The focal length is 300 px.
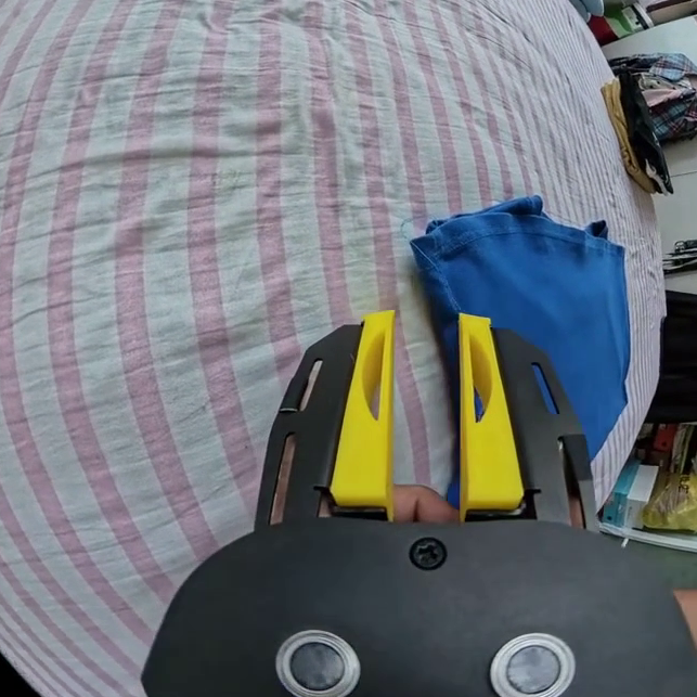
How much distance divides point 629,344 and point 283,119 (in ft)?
2.236

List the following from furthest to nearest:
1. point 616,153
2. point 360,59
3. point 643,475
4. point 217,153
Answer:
point 643,475, point 616,153, point 360,59, point 217,153

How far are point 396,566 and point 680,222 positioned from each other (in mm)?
2110

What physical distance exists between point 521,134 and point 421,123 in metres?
0.167

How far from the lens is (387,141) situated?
0.195 meters

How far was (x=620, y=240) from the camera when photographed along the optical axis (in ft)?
1.490

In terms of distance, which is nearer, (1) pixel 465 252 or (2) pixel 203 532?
(2) pixel 203 532

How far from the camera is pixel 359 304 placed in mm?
193

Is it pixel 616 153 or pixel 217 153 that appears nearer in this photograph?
pixel 217 153

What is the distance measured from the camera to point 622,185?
19.90 inches

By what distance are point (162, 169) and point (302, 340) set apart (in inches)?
4.91

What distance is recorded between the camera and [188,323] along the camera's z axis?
0.481 feet

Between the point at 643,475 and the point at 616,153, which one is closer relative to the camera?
the point at 616,153

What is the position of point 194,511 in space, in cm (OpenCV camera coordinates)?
(-8.8, 8.8, 14.7)

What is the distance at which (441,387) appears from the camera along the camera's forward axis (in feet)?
0.739

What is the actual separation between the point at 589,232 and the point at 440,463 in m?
0.426

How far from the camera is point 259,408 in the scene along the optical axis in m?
0.166

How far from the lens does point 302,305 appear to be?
0.578 feet

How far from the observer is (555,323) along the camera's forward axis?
28.1 centimetres

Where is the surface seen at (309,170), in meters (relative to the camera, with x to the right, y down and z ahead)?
(-0.029, -0.110, 0.173)

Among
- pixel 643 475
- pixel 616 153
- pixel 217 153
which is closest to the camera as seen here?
pixel 217 153

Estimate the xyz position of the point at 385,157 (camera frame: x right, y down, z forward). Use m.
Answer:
(0.022, -0.140, 0.196)

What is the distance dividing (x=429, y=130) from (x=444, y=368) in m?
0.201
